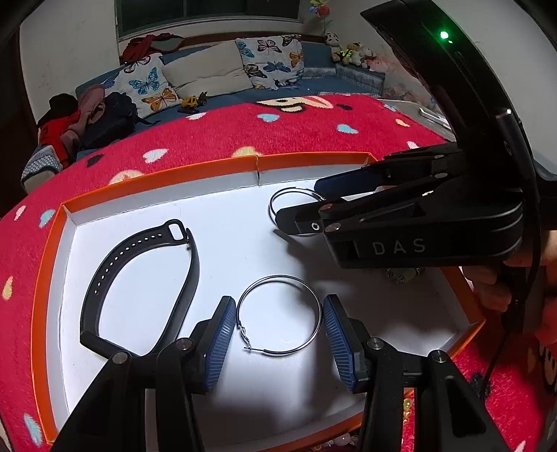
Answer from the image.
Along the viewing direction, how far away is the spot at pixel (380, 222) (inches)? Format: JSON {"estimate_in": 3.0}
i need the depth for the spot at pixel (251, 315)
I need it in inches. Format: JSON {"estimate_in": 4.9}
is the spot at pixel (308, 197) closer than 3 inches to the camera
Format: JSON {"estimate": false}
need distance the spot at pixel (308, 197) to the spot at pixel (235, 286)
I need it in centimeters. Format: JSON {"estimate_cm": 10.1}
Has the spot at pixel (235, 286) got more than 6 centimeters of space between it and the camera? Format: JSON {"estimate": true}
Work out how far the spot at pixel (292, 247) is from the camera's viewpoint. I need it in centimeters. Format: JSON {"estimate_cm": 16.0}
